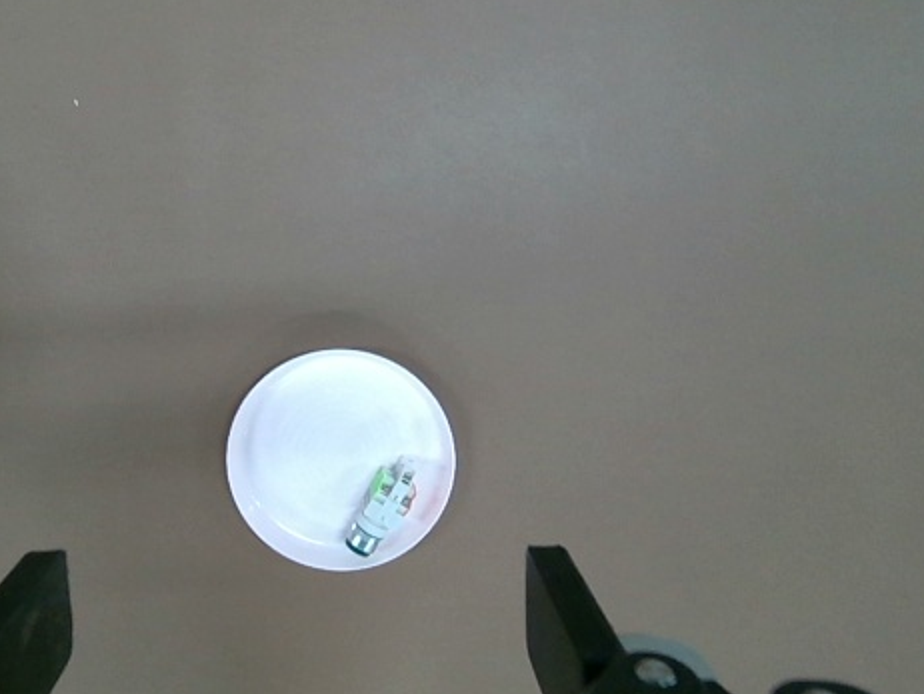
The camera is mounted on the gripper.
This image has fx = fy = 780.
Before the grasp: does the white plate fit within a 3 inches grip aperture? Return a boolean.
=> false
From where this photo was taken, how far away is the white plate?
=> Close to 24.9 inches.
